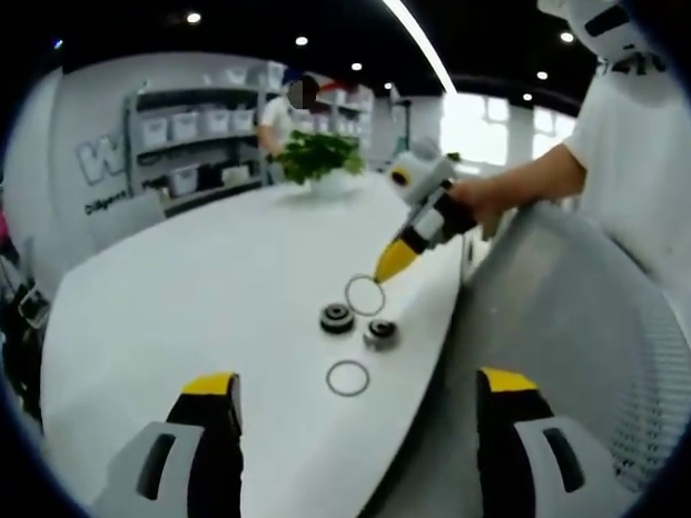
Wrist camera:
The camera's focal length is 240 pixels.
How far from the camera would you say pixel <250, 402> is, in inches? About 7.4 inches.
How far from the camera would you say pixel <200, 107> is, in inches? About 74.0 inches.
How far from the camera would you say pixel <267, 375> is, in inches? About 8.7 inches.
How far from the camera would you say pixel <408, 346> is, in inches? About 10.1 inches.
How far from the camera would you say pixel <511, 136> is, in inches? About 135.3 inches.
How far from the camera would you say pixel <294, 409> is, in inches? About 7.3 inches.
